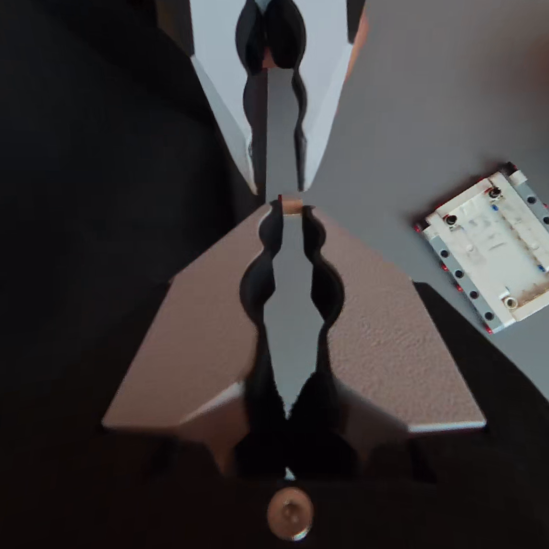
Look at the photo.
What's the range from the camera to point (203, 186)? No need to be exact.
Answer:
roughly 0.33 m
Find which of point (114, 31) and point (188, 298) lies farther from the camera.
Answer:
point (114, 31)
Is point (498, 383) out past 0.16 m from the camera?
Answer:
no
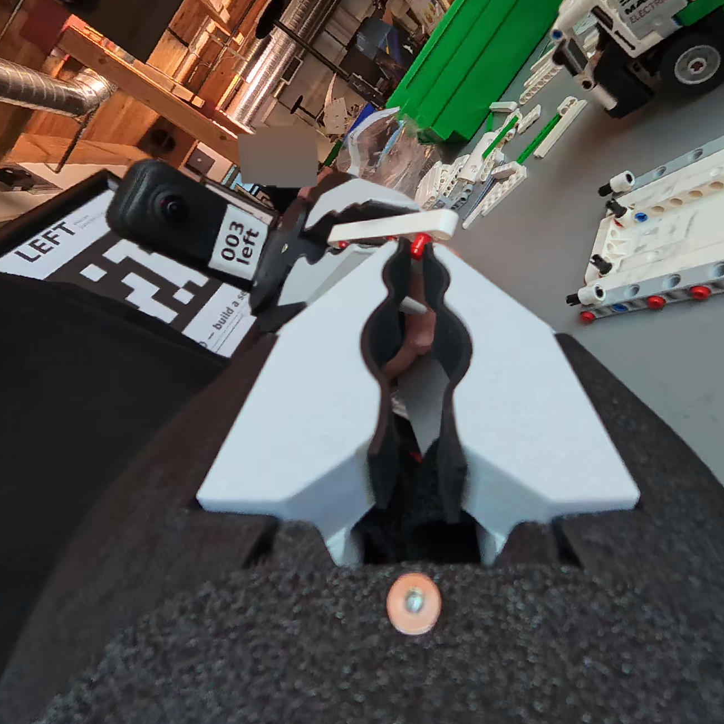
What's the range from the camera to point (705, 451)? No need to be exact.
Answer:
roughly 0.12 m
Find which of point (218, 243) and the green bin at (495, 19) lies farther from the camera.
Answer:
the green bin at (495, 19)
Is point (666, 481) out past 0.2 m from the camera?
Answer:
no
